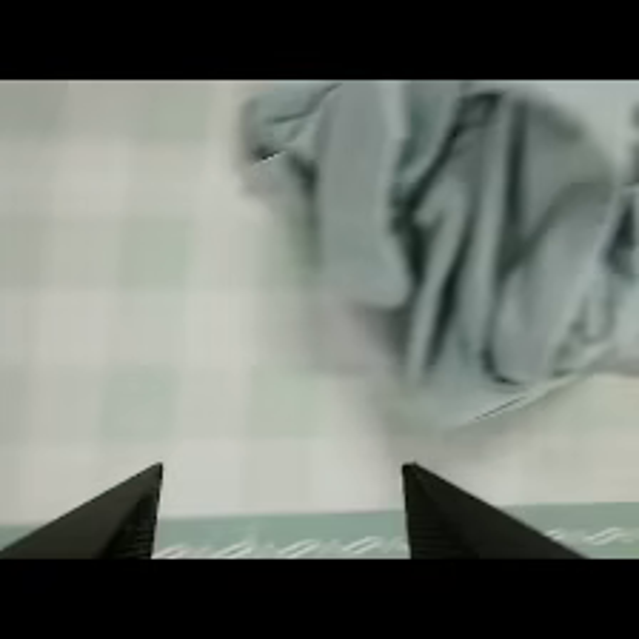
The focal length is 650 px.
Tell me the distance from the camera to the surface at (201, 420). (in cm) Answer in a sentence.

Along the camera's viewing axis, the surface at (201, 420) is 36.2 cm out.

depth of the surface at (275, 192)
(in cm) Answer in a sentence.

The surface at (275, 192) sits 37.2 cm from the camera.

Tell me the distance from the viewpoint to the surface at (326, 181). (in cm) Answer in a sentence.

Looking through the camera, the surface at (326, 181) is about 37.0 cm away.

distance from the surface at (275, 192) to the surface at (326, 181), in cm? Answer in a sentence.

Taking depth into account, the surface at (275, 192) and the surface at (326, 181) are 3.0 cm apart.

Give me the direct distance from the surface at (300, 338) to the surface at (258, 195). (in cm) Answer in a sentence.

The vector from the surface at (300, 338) to the surface at (258, 195) has a length of 8.5 cm.

Measure the straight-line distance from the surface at (309, 380) to the surface at (201, 420). (in cm) Answer in a sentence.

From the surface at (309, 380) to the surface at (201, 420) it is 6.5 cm.

